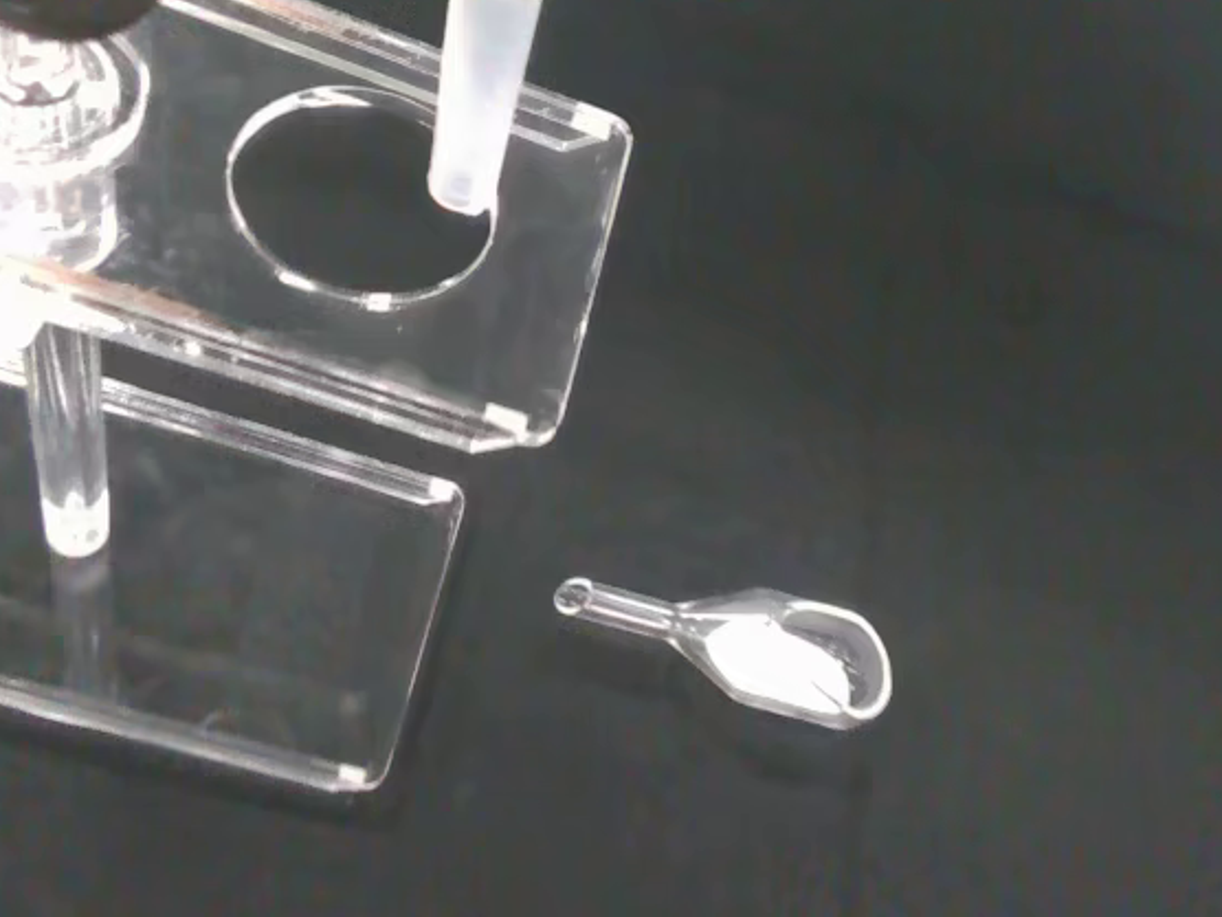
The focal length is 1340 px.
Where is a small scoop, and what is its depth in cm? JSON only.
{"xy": [794, 658], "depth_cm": 41.0}
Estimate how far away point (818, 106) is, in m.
0.560
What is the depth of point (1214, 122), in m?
0.637
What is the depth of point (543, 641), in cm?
40.2
